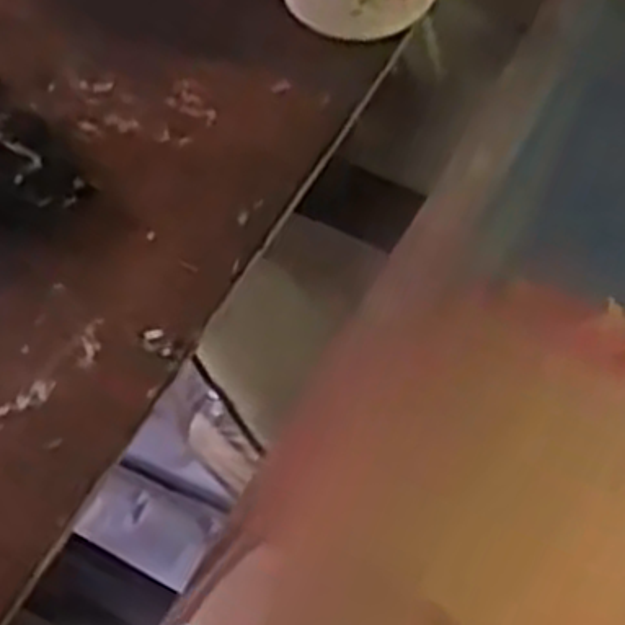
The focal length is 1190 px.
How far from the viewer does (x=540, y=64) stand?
769 mm

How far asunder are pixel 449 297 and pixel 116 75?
285mm

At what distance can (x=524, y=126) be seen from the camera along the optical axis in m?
0.75

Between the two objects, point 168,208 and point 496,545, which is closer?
point 496,545

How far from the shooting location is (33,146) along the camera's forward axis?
752 millimetres

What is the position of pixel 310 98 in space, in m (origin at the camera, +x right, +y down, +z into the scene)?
(-0.001, -0.139, 0.779)

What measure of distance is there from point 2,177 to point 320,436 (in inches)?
10.49

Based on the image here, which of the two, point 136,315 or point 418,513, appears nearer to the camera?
point 418,513

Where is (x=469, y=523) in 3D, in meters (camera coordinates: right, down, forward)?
(0.082, 0.111, 0.632)

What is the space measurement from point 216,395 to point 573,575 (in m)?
0.71

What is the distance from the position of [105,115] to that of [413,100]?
0.84 m

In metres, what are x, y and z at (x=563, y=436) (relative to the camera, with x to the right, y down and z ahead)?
(0.137, 0.068, 0.660)

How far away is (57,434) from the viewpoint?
0.67 m

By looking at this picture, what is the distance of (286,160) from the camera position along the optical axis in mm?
760

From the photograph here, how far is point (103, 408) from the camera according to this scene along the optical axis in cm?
67.1

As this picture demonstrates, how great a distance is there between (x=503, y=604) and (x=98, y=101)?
41.6 centimetres

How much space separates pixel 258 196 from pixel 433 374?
0.17m

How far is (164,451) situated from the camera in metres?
1.28

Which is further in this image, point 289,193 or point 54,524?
point 289,193

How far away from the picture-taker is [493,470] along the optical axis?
64.6cm

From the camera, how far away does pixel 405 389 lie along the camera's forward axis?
0.66 metres
